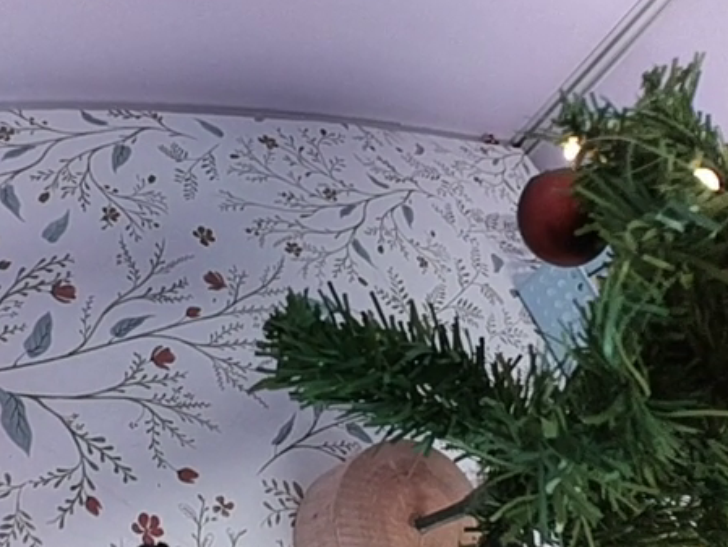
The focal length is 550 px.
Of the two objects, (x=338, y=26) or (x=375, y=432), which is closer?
(x=375, y=432)

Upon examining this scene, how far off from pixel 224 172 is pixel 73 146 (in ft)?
0.415

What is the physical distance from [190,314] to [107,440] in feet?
0.341

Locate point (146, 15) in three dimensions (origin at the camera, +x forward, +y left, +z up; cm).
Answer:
(39.0, 17.2, 21.0)

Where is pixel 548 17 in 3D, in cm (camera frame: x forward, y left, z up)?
(64.9, -24.5, 33.5)

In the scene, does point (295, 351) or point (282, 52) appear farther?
point (282, 52)

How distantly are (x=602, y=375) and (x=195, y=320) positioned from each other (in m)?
0.280

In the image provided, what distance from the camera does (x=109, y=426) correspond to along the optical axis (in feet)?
0.894

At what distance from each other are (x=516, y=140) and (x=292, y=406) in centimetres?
68.2

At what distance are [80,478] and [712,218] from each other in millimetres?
291

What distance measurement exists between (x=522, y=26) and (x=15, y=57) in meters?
0.574

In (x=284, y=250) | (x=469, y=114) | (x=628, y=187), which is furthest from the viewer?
(x=469, y=114)

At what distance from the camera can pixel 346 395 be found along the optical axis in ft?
0.585

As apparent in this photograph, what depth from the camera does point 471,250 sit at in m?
0.578

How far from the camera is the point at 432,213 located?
579 millimetres

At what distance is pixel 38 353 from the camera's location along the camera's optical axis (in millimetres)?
271

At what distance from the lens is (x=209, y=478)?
28.8cm

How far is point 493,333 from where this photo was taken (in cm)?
51.3

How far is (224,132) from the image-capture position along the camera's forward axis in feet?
1.553

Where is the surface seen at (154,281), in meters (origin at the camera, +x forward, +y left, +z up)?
(0.344, 0.137, -0.005)

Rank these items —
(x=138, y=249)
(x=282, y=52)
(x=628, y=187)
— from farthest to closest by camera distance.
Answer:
(x=282, y=52), (x=138, y=249), (x=628, y=187)

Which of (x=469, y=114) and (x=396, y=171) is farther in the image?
(x=469, y=114)

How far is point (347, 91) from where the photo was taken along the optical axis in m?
0.598
